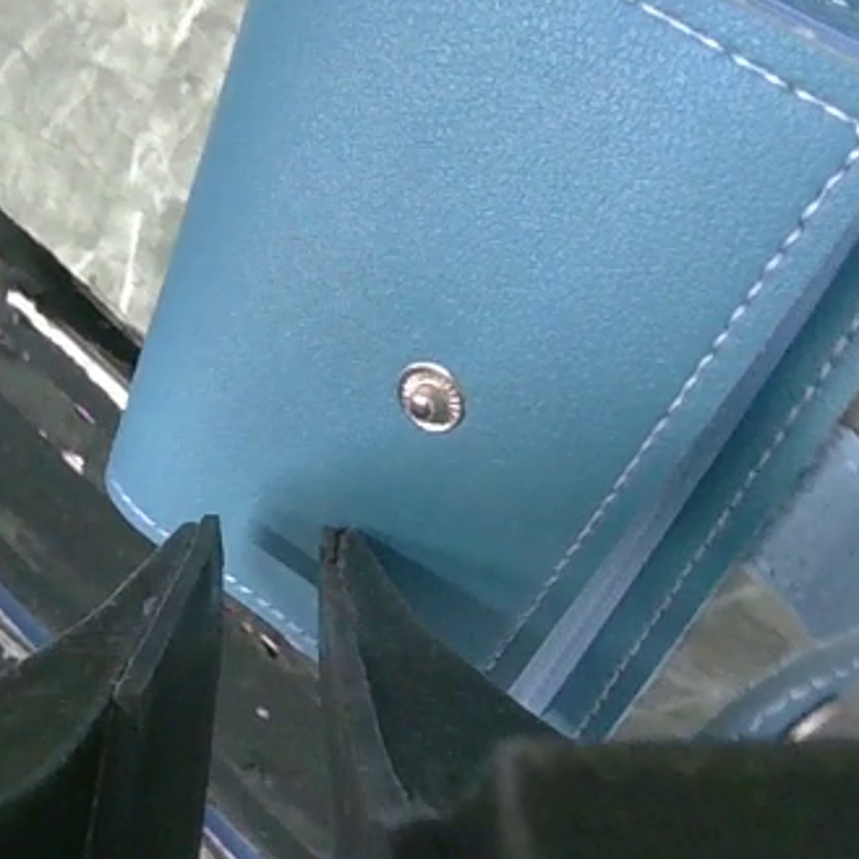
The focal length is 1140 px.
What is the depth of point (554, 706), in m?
0.142
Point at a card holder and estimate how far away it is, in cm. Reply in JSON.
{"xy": [578, 147], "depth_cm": 10.8}
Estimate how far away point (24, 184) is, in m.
0.184
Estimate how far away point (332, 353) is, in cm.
13.5
